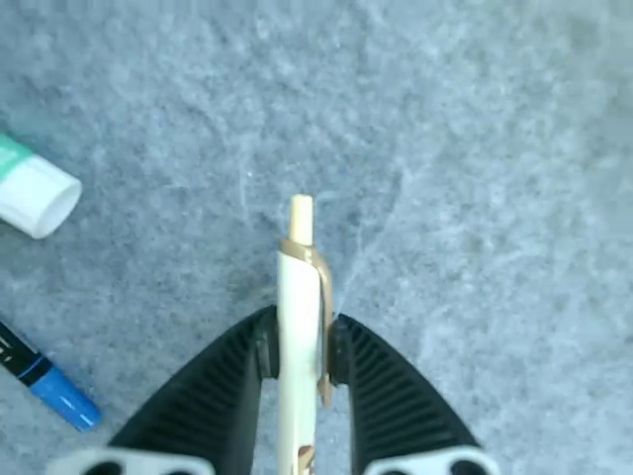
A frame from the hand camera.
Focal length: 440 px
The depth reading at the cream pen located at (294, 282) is 113 mm.
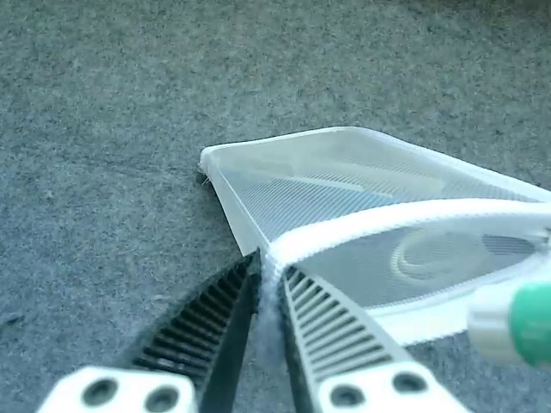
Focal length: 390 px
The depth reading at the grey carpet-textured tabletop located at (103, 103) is 319 mm.
